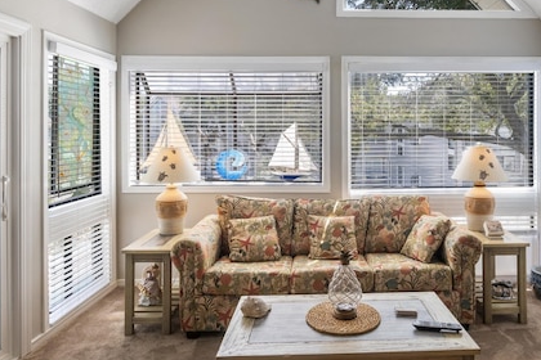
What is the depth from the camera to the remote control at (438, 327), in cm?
204.3
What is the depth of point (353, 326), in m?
2.113
